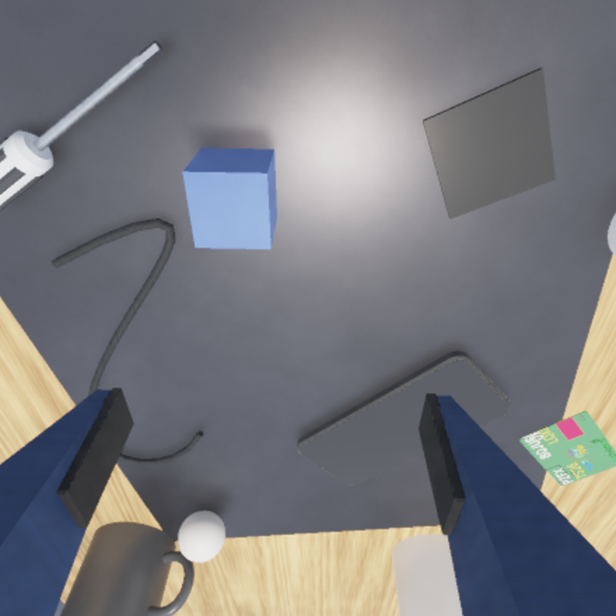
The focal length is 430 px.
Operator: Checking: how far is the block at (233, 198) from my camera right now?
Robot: 0.192 m
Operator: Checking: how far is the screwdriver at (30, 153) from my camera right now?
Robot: 0.202 m
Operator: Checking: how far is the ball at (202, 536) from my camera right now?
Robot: 0.380 m
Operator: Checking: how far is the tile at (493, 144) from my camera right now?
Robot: 0.209 m
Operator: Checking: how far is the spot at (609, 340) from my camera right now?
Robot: 0.281 m
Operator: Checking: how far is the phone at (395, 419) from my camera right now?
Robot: 0.318 m
